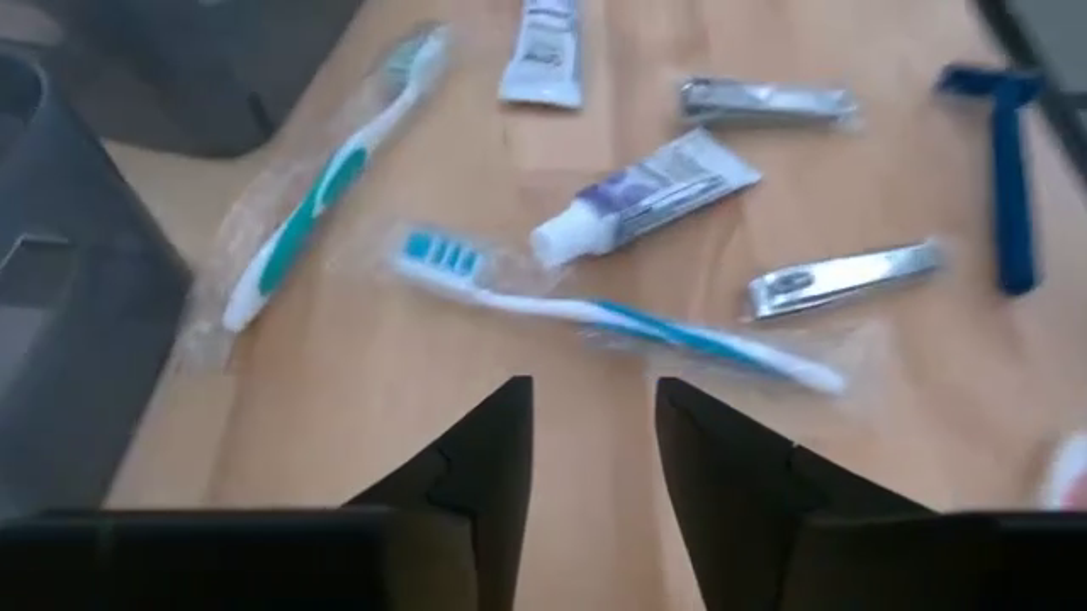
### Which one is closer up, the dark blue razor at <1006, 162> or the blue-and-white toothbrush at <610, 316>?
The blue-and-white toothbrush.

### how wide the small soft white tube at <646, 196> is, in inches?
~1.0 in.

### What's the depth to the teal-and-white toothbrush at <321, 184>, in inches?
~8.4 in.

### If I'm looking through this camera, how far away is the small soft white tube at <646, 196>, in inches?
~8.0 in.

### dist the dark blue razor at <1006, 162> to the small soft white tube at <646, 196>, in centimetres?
~15.5 cm.

